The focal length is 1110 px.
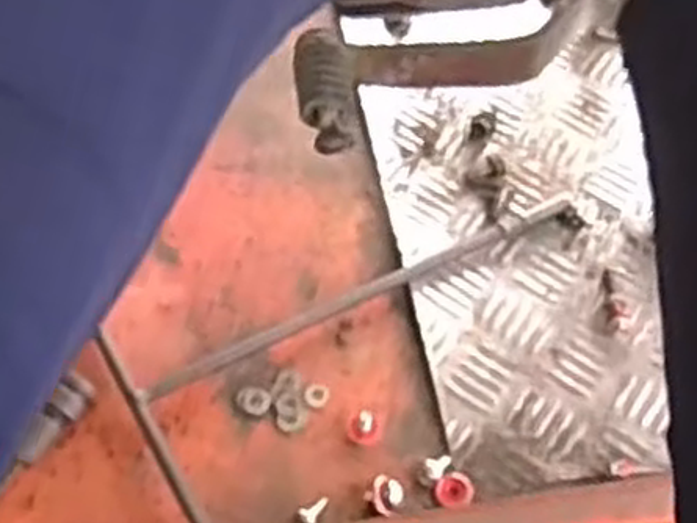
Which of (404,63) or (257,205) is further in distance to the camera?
(257,205)

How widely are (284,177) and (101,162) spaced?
1.615ft

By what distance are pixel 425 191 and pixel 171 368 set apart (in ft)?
0.638

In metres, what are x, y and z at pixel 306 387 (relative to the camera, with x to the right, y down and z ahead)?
(-0.024, 0.069, 0.617)

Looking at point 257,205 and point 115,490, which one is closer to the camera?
point 115,490

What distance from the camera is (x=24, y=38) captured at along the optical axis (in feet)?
0.664

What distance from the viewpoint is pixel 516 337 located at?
0.645 metres

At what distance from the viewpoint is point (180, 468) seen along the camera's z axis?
0.585m

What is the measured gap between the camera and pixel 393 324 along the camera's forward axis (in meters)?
0.642

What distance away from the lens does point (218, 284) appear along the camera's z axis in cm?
65.0

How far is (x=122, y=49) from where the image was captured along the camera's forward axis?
21.1cm

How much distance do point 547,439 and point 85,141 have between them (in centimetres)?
45.3

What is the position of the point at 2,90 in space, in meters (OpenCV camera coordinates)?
(-0.063, -0.031, 0.197)

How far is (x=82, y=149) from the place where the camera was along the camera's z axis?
20.3 centimetres

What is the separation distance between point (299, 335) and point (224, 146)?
5.80 inches

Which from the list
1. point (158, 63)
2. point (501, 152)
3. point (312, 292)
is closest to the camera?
point (158, 63)

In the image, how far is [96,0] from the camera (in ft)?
0.694

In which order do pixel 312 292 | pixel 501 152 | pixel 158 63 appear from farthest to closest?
1. pixel 501 152
2. pixel 312 292
3. pixel 158 63

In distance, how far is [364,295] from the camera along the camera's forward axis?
651 mm

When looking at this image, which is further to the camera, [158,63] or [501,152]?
[501,152]

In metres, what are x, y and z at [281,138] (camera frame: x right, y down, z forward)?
(-0.044, -0.080, 0.714)

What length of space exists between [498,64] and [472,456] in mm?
259

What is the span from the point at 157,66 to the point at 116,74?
0.012m
